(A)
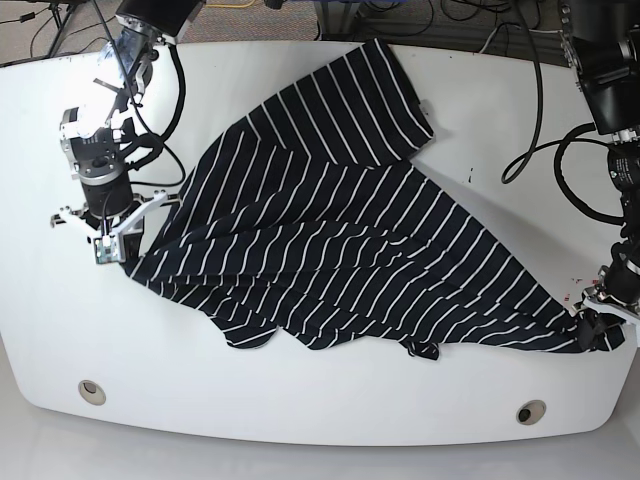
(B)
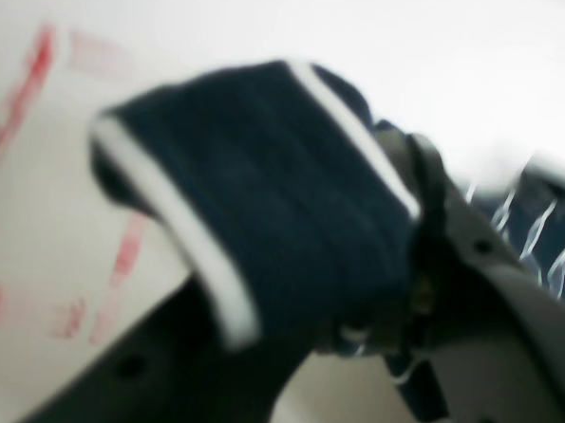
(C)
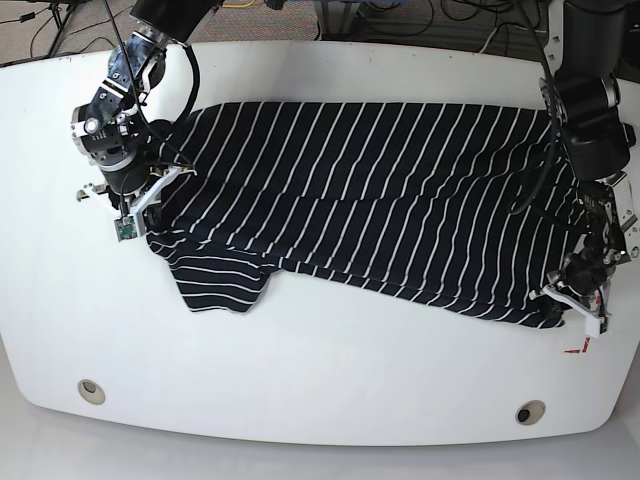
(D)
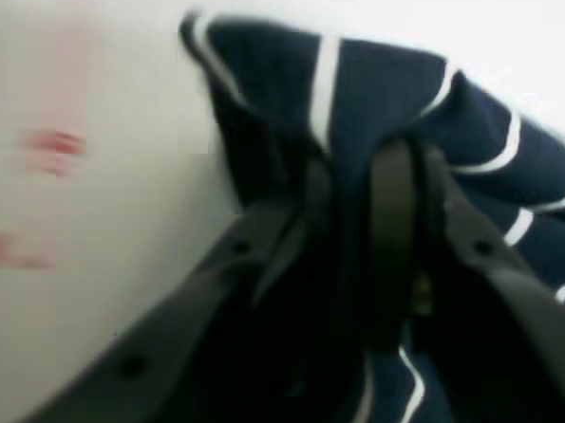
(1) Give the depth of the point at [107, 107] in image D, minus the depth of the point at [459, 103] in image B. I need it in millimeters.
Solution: -204 mm
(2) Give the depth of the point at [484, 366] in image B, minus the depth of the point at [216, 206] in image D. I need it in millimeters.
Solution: -107 mm
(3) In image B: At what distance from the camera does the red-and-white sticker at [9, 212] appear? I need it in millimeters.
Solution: about 297 mm
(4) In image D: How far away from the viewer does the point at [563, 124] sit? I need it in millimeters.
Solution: about 209 mm
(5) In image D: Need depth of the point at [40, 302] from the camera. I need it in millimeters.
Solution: about 174 mm
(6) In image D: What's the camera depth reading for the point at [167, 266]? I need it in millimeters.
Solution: about 180 mm
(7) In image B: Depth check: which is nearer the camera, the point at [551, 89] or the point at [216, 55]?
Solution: the point at [216, 55]
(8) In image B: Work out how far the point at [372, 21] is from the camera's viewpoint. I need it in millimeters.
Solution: about 412 mm
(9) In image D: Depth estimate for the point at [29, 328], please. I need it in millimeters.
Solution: about 173 mm
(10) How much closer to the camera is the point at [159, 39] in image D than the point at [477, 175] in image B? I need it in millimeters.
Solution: 167 mm
